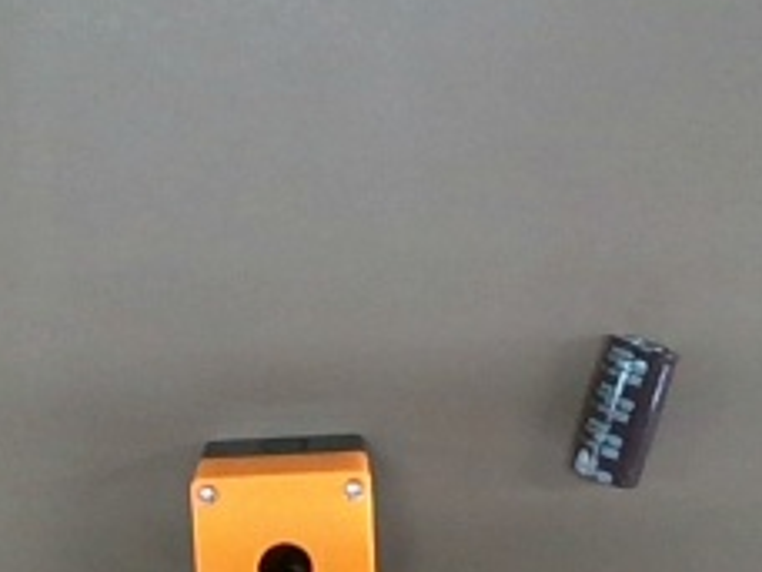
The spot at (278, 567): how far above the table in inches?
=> 1.8
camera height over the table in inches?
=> 22.1
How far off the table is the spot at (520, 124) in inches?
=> 0.0
